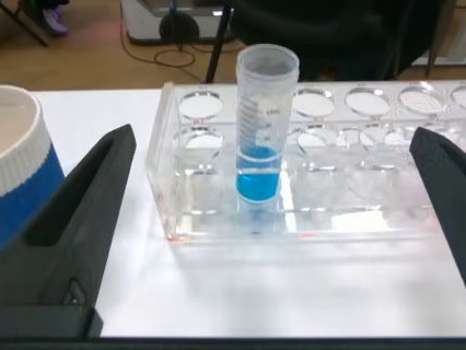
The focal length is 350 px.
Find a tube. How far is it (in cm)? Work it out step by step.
Location: (263, 130)
Endpoints: (236, 127), (288, 127)
Apparent size = 288 − 236 = 52 px
True size ≈ 2.7 cm
Depth = focal length × true size ÷ apparent size = 350 × 2.7 ÷ 52 = 18.2 cm
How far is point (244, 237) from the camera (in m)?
0.236
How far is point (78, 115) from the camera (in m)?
0.331
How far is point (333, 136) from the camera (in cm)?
22.4
